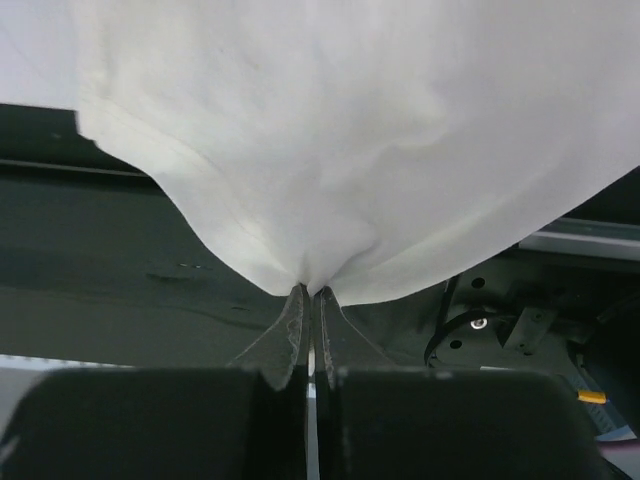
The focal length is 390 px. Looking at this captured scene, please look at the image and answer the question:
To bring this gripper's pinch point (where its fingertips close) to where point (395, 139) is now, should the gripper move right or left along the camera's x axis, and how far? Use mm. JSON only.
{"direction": "right", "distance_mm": 34}

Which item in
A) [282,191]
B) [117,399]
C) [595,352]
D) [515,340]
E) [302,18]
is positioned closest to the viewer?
[117,399]

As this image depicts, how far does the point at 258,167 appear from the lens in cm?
16.7

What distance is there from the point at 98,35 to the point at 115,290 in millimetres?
124

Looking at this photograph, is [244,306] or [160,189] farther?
[244,306]

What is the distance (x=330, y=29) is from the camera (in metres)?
0.145

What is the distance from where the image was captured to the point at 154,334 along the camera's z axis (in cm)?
22.2

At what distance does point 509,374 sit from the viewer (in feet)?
0.109

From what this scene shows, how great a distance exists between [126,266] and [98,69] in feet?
0.313

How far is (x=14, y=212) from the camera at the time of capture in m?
0.189

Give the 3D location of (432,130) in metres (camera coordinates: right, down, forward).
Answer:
(0.046, -0.045, 0.157)

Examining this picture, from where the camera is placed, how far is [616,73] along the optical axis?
0.480 feet

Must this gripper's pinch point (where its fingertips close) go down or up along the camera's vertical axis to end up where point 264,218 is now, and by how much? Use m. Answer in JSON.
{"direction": "up", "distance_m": 0.030}

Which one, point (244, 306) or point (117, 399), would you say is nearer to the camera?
point (117, 399)

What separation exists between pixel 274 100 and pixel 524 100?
3.92 inches

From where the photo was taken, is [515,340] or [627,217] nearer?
[627,217]

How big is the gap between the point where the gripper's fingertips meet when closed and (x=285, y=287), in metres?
0.013

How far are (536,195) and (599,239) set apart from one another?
0.157ft

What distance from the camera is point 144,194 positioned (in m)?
0.183

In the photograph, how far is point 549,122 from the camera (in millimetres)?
155

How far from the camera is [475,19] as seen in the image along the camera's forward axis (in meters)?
0.142

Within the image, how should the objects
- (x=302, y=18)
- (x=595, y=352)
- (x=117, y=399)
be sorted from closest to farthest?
(x=117, y=399), (x=302, y=18), (x=595, y=352)

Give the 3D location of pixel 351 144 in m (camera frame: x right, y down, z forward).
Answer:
(0.014, -0.040, 0.162)

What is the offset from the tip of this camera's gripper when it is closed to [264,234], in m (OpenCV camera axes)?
(-0.020, -0.023, 0.015)

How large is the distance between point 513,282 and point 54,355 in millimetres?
263

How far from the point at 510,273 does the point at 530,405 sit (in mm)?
175

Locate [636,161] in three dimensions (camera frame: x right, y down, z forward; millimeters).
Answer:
(130, -32, 158)
